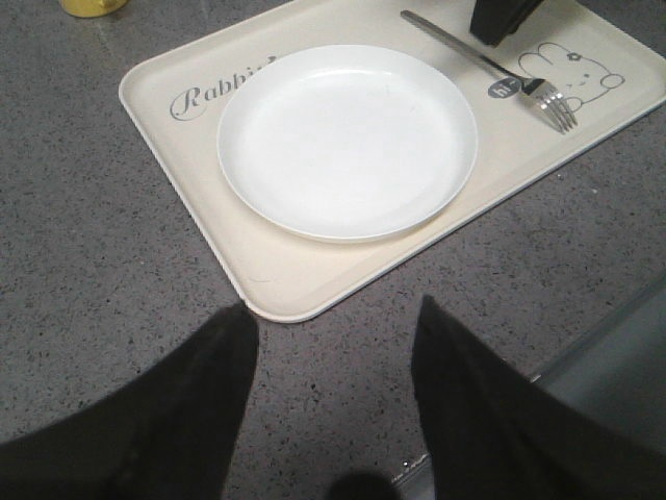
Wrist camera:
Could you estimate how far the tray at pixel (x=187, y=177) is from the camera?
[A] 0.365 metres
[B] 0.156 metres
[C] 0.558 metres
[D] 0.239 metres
[A] 0.365 metres
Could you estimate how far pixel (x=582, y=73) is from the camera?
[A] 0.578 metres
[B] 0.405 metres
[B] 0.405 metres
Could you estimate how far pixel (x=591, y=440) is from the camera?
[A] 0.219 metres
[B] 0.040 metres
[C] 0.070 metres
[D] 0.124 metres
[C] 0.070 metres
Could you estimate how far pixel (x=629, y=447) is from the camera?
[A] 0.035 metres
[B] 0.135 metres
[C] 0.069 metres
[C] 0.069 metres
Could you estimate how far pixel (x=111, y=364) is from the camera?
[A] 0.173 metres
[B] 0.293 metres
[B] 0.293 metres
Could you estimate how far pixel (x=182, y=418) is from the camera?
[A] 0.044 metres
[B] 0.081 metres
[B] 0.081 metres
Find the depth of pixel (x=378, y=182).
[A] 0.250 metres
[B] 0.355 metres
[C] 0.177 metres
[B] 0.355 metres
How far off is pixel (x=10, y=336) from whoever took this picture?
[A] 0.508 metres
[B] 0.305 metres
[B] 0.305 metres
